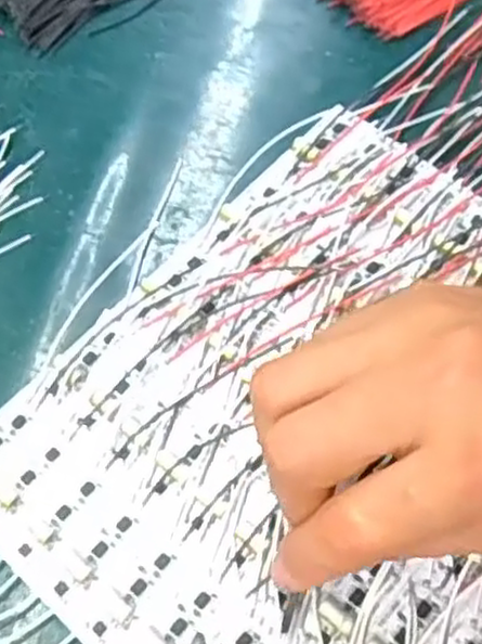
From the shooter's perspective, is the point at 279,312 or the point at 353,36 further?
the point at 353,36

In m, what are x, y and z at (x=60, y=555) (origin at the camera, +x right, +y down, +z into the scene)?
(-0.060, 0.077, 0.255)

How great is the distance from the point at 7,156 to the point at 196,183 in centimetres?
8.3

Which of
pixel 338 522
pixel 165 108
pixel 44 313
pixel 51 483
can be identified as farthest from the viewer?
pixel 165 108

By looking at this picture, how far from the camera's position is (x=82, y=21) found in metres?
0.373

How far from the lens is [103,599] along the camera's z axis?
0.818ft

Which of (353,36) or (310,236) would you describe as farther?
(353,36)

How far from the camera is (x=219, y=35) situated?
1.231ft

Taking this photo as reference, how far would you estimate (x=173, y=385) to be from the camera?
0.289 m

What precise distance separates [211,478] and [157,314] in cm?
6.6

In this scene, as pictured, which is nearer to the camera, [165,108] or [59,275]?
[59,275]

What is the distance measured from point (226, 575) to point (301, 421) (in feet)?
0.271

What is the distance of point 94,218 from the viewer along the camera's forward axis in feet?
1.057

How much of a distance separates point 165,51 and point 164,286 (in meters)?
0.130

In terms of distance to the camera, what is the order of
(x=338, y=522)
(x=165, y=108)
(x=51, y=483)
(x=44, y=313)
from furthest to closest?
(x=165, y=108) → (x=44, y=313) → (x=51, y=483) → (x=338, y=522)

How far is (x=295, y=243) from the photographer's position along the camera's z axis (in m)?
0.316

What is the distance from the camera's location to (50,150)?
0.339 metres

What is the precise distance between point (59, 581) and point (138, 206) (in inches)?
6.01

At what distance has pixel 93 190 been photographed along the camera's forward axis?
0.329 metres

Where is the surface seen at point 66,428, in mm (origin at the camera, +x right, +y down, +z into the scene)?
(-63, 38, 278)

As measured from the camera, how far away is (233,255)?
1.038 feet

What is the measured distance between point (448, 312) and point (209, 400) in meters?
0.105

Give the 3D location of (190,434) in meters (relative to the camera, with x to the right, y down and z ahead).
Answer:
(-0.019, 0.040, 0.279)
